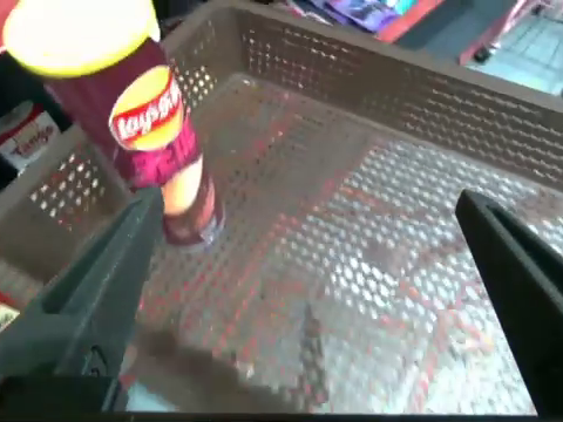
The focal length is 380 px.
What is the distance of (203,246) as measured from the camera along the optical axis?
354mm

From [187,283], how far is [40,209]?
0.438 feet

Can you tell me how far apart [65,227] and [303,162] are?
0.23 m

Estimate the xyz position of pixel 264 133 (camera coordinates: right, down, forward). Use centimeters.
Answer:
(-1.8, -8.4, 41.3)

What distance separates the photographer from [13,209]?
295 millimetres

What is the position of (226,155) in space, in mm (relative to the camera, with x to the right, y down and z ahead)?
(-57, -58, 401)

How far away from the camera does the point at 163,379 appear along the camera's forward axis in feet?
0.80

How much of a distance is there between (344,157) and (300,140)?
1.99 inches

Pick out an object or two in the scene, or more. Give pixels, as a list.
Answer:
- can (141, 129)

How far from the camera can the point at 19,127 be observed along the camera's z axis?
614mm

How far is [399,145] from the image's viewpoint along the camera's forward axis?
398mm

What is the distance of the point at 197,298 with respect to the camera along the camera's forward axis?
329 mm

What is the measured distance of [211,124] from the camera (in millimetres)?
420

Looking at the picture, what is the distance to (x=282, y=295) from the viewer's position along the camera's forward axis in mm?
327

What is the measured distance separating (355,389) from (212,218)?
18.3cm
